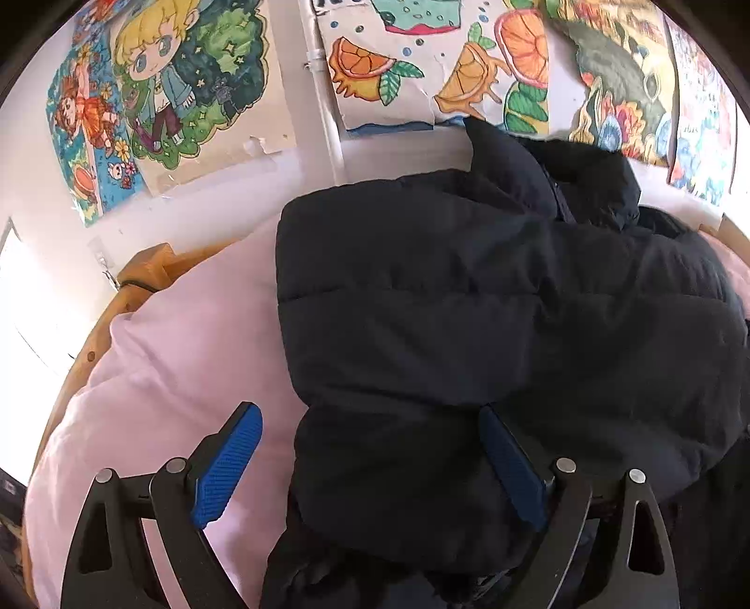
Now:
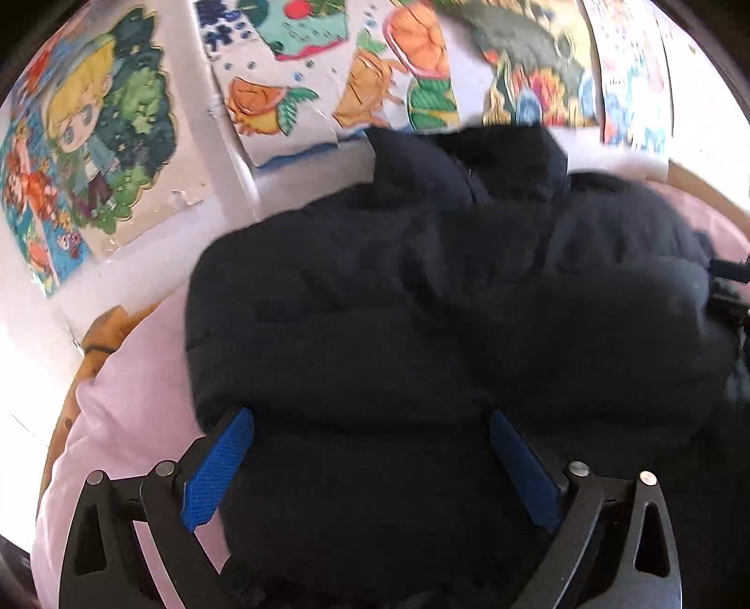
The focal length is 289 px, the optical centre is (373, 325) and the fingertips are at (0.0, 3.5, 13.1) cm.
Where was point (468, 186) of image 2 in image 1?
[555, 198]
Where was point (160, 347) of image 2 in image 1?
[234, 293]
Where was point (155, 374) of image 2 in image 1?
[223, 320]
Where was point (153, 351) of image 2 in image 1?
[225, 296]
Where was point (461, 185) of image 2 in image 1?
[550, 196]
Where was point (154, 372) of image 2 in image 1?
[223, 318]
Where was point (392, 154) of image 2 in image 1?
[491, 149]
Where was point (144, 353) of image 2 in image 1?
[211, 297]
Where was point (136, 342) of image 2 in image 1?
[199, 283]
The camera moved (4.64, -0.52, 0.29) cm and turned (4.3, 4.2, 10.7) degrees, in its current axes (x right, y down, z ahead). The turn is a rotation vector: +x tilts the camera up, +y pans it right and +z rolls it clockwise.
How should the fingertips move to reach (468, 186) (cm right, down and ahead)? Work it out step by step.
Same point in image 1: (555, 198)
Lens distortion: too large to triangulate
Depth ~ 24.8 cm
Right of the camera ~ 9.3 cm
Down from the camera ~ -13.5 cm
Offset = (right, down, depth) - fingertips = (9.3, -13.5, 24.8) - (0.0, 3.5, 13.1) = (9.3, -17.0, 11.7) cm
Between the fingers? no
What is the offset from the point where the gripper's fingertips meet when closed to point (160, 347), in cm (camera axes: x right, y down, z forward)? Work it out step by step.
Same point in image 1: (234, 293)
Lens distortion: too large to triangulate
Depth ~ 20.0 cm
Right of the camera ~ -18.4 cm
Down from the camera ~ 1.9 cm
Offset = (right, down, depth) - fingertips = (-18.4, 1.9, 20.0) - (0.0, 3.5, 13.1) = (-18.4, -1.6, 6.9) cm
Between the fingers? no
